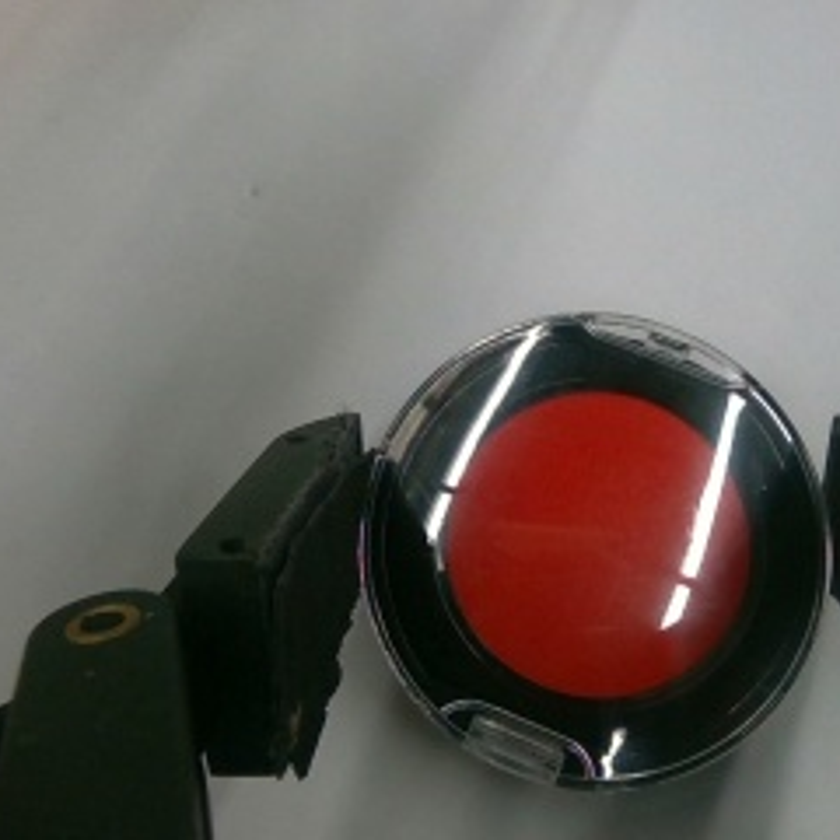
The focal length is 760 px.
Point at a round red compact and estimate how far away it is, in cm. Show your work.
Pixel: (596, 523)
Edges: (596, 316), (596, 785)
Size in the image = 785 - 316 = 469 px
Real size ~ 5.4 cm
Depth = focal length * real size / size in the image = 760 * 5.4 / 469 = 8.8 cm
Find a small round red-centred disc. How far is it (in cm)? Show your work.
Pixel: (596, 593)
Edges: (598, 393), (598, 698)
Size in the image = 698 - 393 = 305 px
Real size ~ 3.5 cm
Depth = focal length * real size / size in the image = 760 * 3.5 / 305 = 8.7 cm
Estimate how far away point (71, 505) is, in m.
0.121
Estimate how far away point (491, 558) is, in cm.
8.7
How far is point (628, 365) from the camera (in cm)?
9.3
